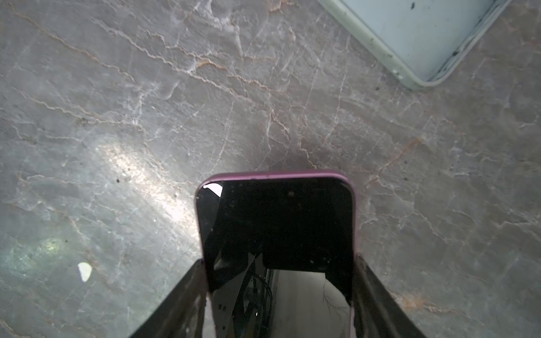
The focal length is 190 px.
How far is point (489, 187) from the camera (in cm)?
11.9
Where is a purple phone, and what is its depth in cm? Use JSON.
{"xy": [277, 221], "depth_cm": 8.2}
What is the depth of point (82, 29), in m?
0.108
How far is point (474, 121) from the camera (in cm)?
11.4
